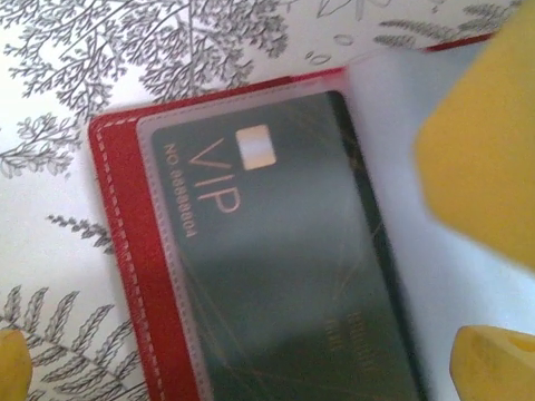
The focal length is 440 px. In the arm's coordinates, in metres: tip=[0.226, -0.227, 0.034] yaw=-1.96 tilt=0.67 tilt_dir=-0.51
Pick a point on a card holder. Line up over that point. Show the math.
Card holder: pixel (156, 289)
Going straight down, the gripper lands at: (238, 339)
Offset right in the picture: about -0.021 m
Offset up in the picture: about 0.013 m
Picture right, in the arm's axes = (cos(yaw), sin(yaw)) = (cos(-1.96), sin(-1.96)) = (-0.379, -0.925)
Picture up, in the arm's axes = (-sin(yaw), cos(yaw)) = (0.925, -0.379)
Move = offset right * picture right + offset up * picture up = -0.021 * (-0.379, -0.925) + 0.013 * (0.925, -0.379) = (0.020, 0.014) m
Target = tip + move = (0.226, -0.227) + (0.020, 0.014) = (0.246, -0.213) m
Length of the move = sqrt(0.020^2 + 0.014^2) = 0.024 m
Lined up before the move (within 0.02 m)? 0.024 >= 0.02, so no
